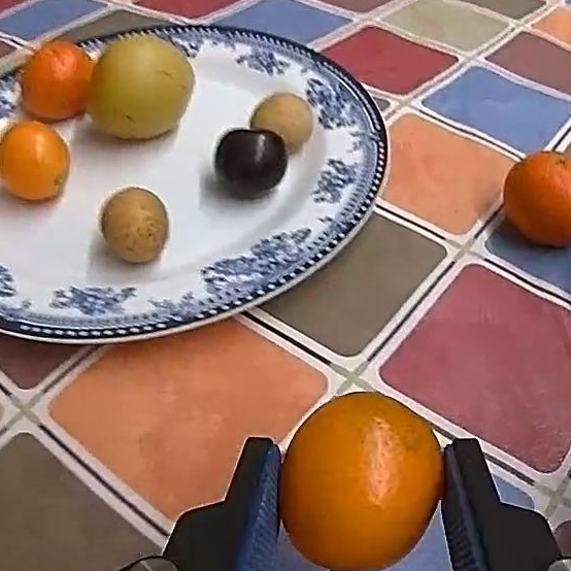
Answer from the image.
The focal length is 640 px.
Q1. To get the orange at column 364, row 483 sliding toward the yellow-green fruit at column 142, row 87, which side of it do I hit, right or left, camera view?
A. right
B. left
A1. A.

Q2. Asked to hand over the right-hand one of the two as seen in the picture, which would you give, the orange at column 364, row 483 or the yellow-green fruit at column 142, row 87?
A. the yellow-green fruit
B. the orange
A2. B.

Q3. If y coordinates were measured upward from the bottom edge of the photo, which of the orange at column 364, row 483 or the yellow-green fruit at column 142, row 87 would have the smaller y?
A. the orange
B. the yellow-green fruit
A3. A.

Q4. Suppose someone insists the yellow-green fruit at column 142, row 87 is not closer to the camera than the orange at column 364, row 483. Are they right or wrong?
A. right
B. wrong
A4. A.

